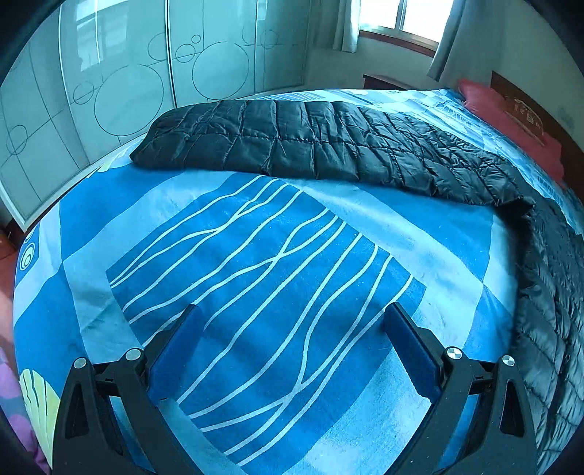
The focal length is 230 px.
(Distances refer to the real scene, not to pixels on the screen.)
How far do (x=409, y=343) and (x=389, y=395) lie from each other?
0.093 ft

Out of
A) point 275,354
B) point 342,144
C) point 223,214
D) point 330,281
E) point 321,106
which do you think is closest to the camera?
point 275,354

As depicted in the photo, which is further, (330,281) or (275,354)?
(330,281)

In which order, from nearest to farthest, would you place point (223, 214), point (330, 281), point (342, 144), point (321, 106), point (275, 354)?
point (275, 354) < point (330, 281) < point (223, 214) < point (342, 144) < point (321, 106)

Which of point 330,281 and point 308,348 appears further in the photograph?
point 330,281

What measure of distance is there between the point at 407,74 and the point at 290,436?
2014mm

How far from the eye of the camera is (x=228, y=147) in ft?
0.577

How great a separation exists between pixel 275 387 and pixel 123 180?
211 mm

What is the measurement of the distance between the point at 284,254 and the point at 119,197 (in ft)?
0.509

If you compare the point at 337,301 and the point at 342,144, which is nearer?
the point at 337,301

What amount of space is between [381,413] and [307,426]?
0.034 metres

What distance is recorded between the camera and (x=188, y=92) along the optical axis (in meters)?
1.201

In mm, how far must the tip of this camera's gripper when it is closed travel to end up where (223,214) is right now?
74

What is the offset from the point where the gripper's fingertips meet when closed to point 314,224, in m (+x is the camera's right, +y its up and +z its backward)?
(0.013, 0.048, -0.012)

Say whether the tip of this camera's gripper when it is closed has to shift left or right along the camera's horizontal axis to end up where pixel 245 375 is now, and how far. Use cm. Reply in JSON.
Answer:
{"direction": "left", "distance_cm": 2.2}

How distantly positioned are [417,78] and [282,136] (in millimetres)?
1800

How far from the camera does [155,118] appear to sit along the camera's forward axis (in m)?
1.156

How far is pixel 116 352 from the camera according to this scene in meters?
0.087

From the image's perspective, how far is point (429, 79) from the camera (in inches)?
42.87

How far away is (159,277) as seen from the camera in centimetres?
11.4

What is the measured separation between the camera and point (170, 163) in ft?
0.552

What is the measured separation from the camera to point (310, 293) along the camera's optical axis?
0.373 ft

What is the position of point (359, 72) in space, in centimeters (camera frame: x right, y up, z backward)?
(56.7, 150.2, -145.8)

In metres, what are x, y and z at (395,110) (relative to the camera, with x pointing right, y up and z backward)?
(0.189, 0.250, -0.333)

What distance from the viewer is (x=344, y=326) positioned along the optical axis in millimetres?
104

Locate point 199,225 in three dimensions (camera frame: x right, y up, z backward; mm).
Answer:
(-62, 12, -137)

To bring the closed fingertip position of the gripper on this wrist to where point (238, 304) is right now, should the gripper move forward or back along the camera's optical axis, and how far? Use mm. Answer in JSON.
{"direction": "back", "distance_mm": 22}
